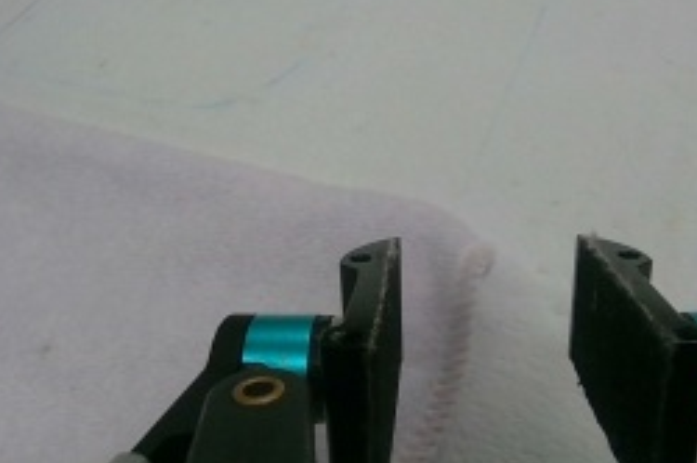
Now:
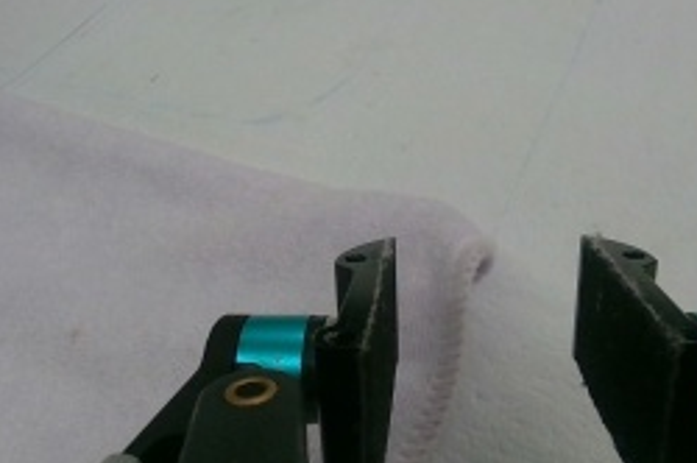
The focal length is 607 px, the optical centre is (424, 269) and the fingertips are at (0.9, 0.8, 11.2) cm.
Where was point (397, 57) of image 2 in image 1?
[354, 36]
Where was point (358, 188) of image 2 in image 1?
[341, 184]
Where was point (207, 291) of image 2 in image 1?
[189, 298]
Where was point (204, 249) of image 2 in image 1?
[184, 255]
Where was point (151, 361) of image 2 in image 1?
[130, 374]
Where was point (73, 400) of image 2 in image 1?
[52, 411]
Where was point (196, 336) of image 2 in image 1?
[180, 345]
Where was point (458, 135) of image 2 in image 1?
[417, 115]
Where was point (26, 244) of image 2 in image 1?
out of view
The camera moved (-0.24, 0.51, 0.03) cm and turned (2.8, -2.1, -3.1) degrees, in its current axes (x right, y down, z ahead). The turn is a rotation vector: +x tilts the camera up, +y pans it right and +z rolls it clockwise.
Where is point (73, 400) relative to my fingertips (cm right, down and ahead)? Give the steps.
Same point in image 1: (52, 411)
Lens distortion: small
Without the rotation = (52, 411) rotated by (-2.8, 2.1, 3.1) degrees = (70, 420)
Shift in y = 420 − 400 = 20 px
Pixels from centre = 420 − 269 = 151 px
Depth = (focal length × move down − pixels from centre × move ahead) / shift = (607 × 0.51 − 151 × 0.03) / 20 = (309.57 − 4.53) / 20 = 305.04 / 20 = 15.3 cm
Right of the camera = (x − centre x) × depth / focal length = (73 − 424) × 15.3 / 607 = -8.8 cm
Down from the camera = (y − centre y) × depth / focal length = (400 − 269) × 15.3 / 607 = 3.3 cm
From the fingertips = (right, down, depth) − fingertips = (-8.8, 3.3, 15.3) − (0.9, 0.8, 11.2) = (-9.7, 2.5, 4.1) cm
Between the fingers? no
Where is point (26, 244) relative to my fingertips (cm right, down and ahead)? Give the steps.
Same point in image 1: out of view, so can't triangulate
Depth by eye ≈ 18.3 cm
Right of the camera = (x − centre x) × depth / focal length = (26 − 424) × 18.3 / 607 = -12.0 cm
Down from the camera = (y − centre y) × depth / focal length = (244 − 269) × 18.3 / 607 = -0.8 cm
From the fingertips = (right, down, depth) − fingertips = (-12.0, -0.8, 18.3) − (0.9, 0.8, 11.2) = (-12.9, -1.6, 7.1) cm
Between the fingers? no
